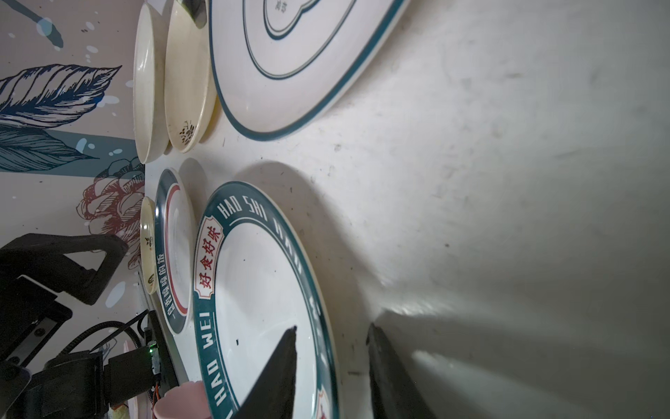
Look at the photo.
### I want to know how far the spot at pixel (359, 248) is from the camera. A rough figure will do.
10 cm

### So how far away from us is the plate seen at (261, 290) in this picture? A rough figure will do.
16 cm

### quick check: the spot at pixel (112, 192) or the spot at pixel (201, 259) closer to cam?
The spot at pixel (201, 259)

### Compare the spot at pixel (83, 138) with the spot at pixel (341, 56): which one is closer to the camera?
The spot at pixel (341, 56)

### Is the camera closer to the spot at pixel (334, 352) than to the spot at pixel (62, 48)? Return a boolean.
True

